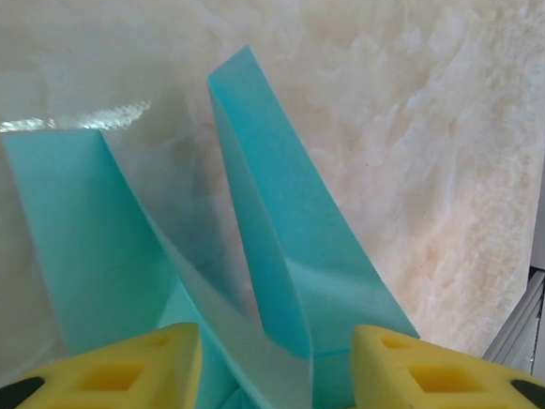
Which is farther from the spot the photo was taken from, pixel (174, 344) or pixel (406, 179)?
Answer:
Pixel (406, 179) is the more distant one.
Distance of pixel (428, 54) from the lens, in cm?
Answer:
Approximately 19.2 cm.
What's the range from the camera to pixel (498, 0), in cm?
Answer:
Depth: 24.2 cm.
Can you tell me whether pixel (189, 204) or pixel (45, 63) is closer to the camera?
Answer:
Pixel (45, 63), I think.
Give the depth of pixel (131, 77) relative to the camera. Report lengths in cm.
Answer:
Somewhere near 9.3 cm.
